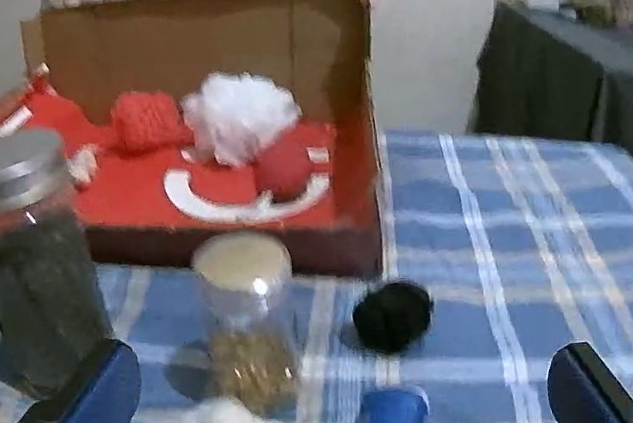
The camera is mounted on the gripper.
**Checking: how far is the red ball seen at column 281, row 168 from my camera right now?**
399 mm.

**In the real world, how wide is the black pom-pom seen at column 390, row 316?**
42 mm.

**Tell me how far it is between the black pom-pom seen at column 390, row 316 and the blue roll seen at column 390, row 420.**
61 mm.

